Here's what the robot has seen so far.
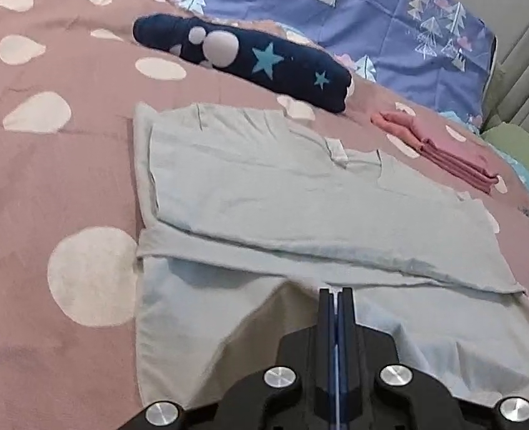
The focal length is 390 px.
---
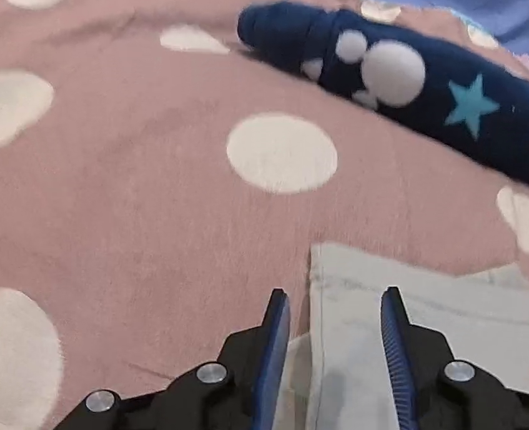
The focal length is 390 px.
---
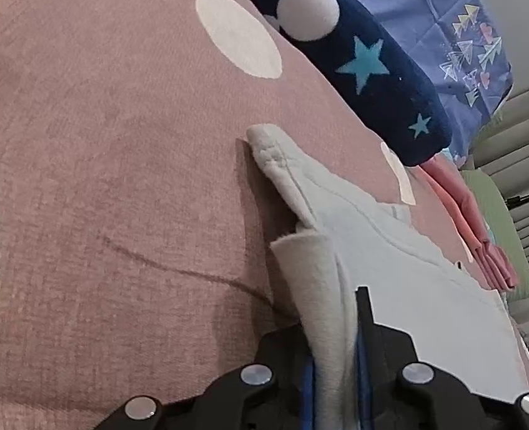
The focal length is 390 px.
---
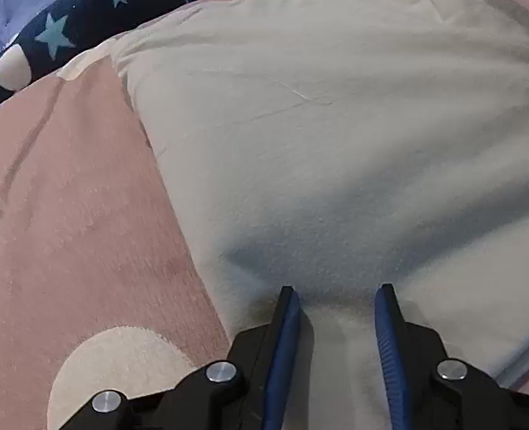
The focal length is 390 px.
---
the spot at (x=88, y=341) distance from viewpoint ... 12 centimetres.
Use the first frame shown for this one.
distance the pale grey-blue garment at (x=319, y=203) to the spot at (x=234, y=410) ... 31 centimetres.
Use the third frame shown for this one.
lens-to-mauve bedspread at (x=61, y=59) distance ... 10 centimetres.
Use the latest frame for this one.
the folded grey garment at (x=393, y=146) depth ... 13 centimetres.
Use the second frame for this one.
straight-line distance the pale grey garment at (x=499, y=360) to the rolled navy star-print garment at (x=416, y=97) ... 24 centimetres.
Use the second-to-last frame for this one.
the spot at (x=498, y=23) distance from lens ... 118 centimetres.
